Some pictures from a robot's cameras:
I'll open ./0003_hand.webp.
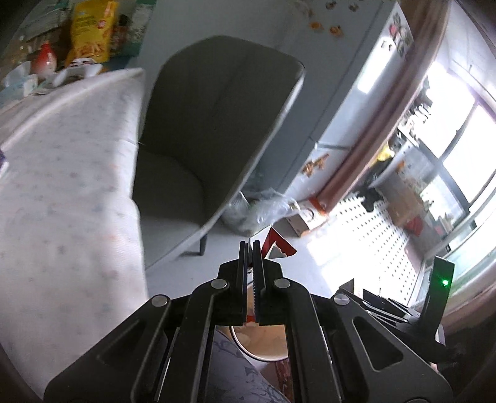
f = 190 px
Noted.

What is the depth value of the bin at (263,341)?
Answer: About 53.1 cm.
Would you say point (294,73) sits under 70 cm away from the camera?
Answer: Yes.
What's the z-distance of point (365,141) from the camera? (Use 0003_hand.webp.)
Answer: About 96.6 cm.
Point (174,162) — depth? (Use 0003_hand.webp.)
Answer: About 62.0 cm.
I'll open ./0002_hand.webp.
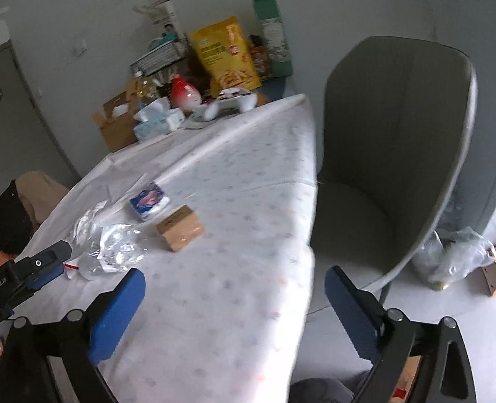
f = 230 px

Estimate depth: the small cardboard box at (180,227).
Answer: About 24.4 cm.
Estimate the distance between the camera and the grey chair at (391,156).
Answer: About 47.8 cm.
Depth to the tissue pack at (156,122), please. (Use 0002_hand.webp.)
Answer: About 57.9 cm.
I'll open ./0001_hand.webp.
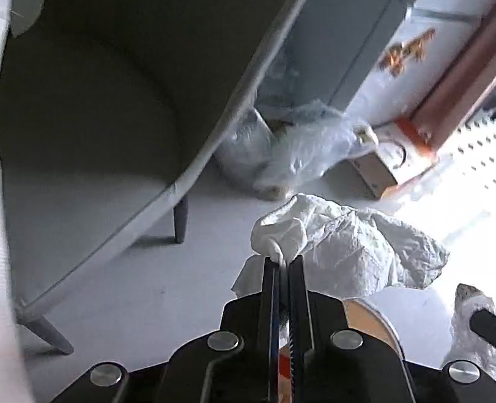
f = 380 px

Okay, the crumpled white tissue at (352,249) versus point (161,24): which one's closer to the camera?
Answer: The crumpled white tissue at (352,249).
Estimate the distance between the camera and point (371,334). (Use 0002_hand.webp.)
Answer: About 6.3 cm.
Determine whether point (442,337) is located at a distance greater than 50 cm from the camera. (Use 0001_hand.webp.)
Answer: Yes.
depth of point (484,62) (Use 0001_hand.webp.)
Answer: About 94.1 cm.
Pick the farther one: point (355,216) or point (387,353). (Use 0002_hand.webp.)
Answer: Point (355,216).
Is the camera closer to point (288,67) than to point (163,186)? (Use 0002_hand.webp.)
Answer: No.
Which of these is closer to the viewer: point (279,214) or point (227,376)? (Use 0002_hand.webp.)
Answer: Point (227,376).
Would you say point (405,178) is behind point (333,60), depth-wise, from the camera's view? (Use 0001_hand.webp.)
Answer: Yes.
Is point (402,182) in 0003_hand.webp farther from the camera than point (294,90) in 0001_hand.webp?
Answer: Yes.
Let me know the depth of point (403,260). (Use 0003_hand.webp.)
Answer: About 145.6 cm.
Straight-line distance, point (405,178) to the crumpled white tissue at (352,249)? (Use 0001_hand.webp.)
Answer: About 103.9 cm.
